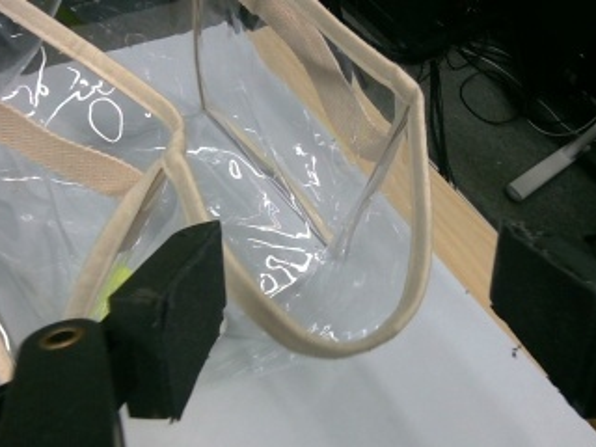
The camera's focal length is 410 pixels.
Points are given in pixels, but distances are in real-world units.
The estimated distance from the spot at (490, 220) to the spot at (142, 218) is 1.27m.
Depth-wise, of the spot at (490, 220) and the spot at (142, 34), the nearer is the spot at (142, 34).
The distance separating the spot at (289, 205) and the spot at (475, 189) is roughly 1.11m.
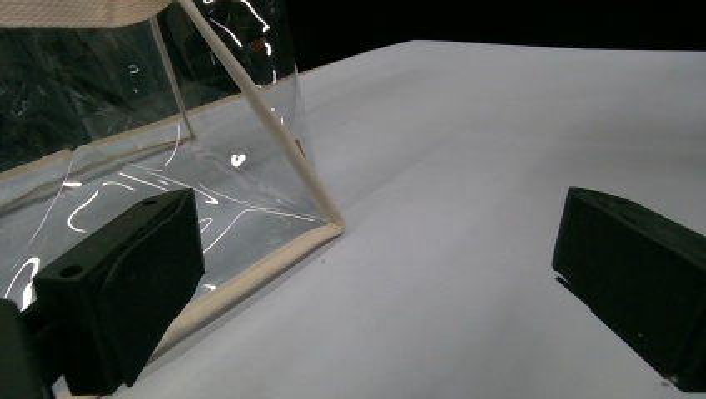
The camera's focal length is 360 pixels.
The estimated distance from the spot at (268, 268) to the spot at (75, 162) is 0.28m.
Depth-wise, of the spot at (540, 261) and the spot at (2, 230), the nearer is the spot at (540, 261).
The distance separating the spot at (2, 230) and the spot at (540, 261) is roughly 0.35m.
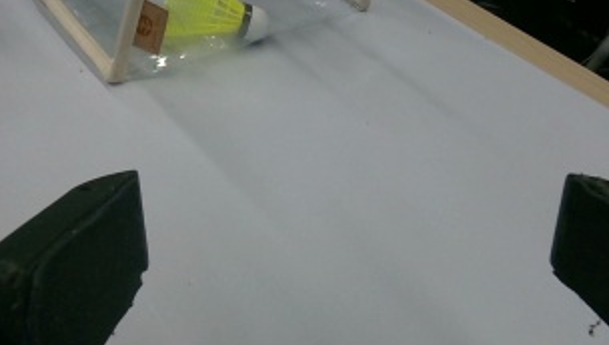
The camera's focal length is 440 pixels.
The estimated distance from the spot at (257, 21) to the spot at (429, 199) is 0.19m.
Depth-wise, of the spot at (49, 249) and the spot at (257, 21), the nearer is the spot at (49, 249).
The distance separating the spot at (561, 65) and the spot at (175, 143) is roughly 0.40m.
